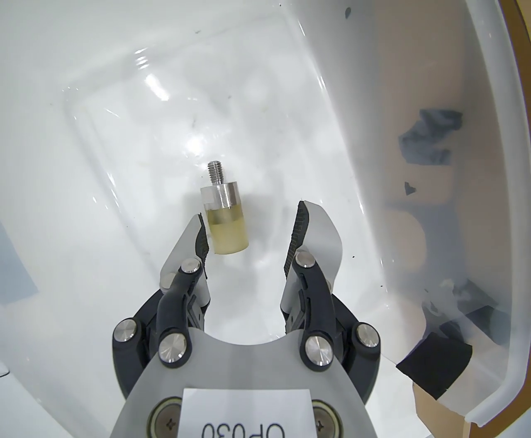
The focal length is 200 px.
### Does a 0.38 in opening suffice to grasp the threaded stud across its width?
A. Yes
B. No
B.

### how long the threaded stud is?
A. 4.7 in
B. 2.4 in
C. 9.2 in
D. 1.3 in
B.

